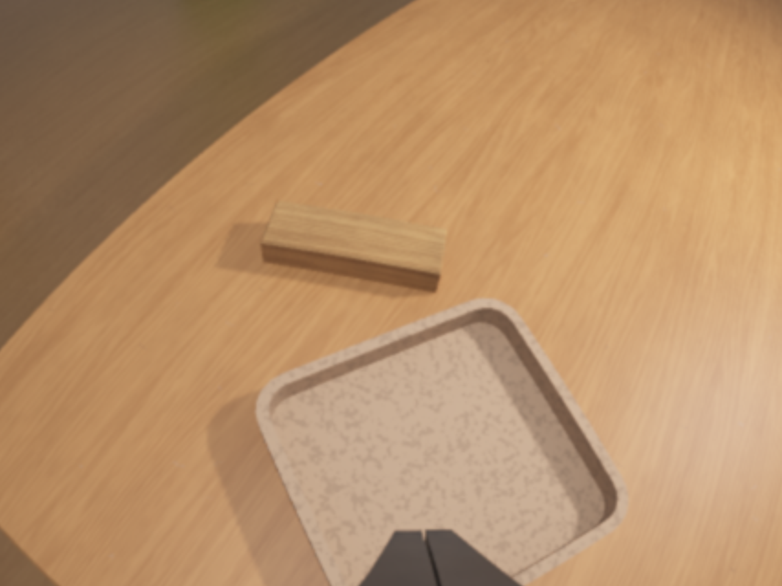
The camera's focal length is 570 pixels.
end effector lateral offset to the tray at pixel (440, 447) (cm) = right: 1.7
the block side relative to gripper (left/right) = left
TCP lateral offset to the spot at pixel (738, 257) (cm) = right: 25.8
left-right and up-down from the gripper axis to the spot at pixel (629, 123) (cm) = right: 20.0, then up: 21.1
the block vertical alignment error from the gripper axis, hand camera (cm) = up: 8.7
